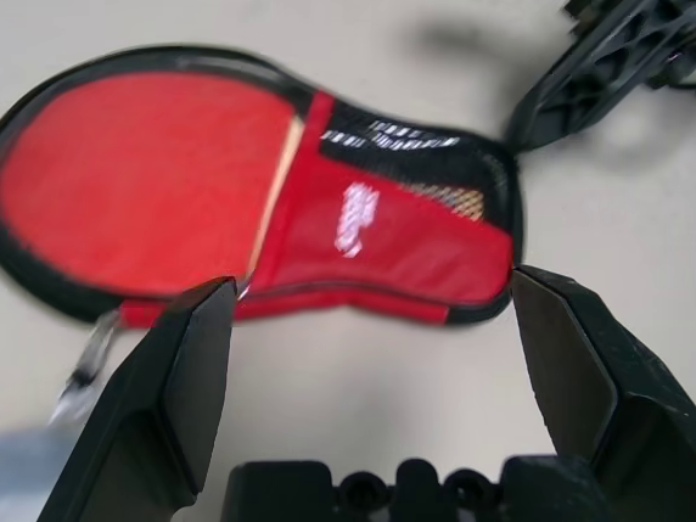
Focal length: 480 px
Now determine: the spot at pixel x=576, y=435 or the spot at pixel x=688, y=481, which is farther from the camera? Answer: spot at pixel x=576, y=435
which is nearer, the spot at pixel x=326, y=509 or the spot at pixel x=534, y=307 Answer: spot at pixel x=326, y=509
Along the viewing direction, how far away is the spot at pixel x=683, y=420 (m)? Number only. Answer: 0.07
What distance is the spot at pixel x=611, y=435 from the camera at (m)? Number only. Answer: 0.08
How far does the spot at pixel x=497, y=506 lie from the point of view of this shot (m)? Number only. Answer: 0.06
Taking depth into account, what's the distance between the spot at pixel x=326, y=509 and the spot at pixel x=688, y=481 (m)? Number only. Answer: 0.05
